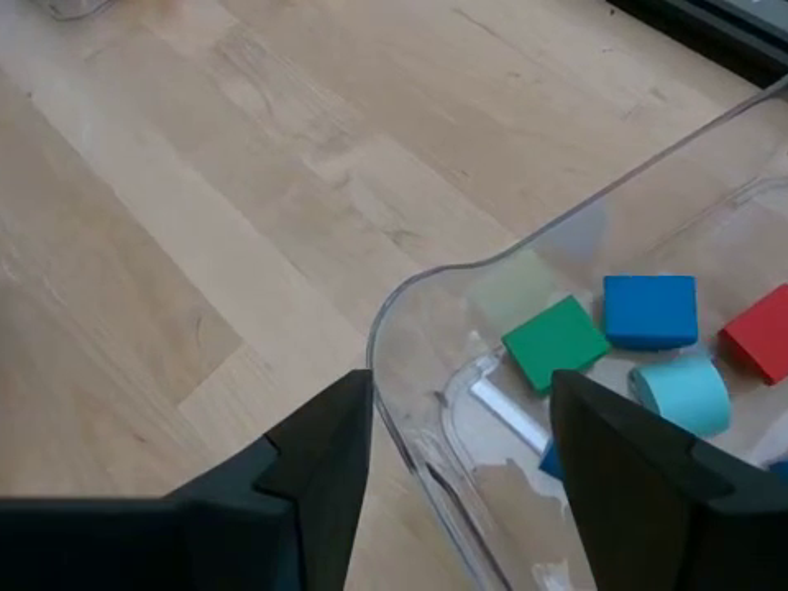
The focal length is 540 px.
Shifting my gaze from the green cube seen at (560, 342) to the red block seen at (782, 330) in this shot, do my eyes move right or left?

right

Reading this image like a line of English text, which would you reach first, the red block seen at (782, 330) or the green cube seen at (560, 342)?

the green cube

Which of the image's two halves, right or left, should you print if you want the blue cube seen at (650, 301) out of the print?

left

